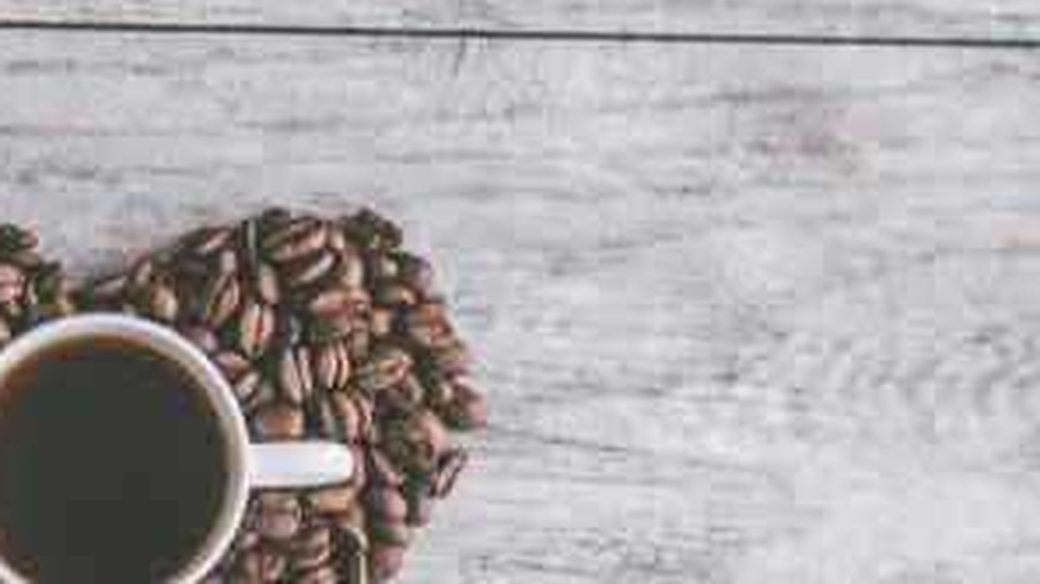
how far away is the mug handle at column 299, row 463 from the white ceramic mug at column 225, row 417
The direct distance between the white ceramic mug at column 225, row 417 and the mug handle at column 299, row 463 works out to 18 mm.
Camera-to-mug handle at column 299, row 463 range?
The camera is separated from the mug handle at column 299, row 463 by 649 mm.
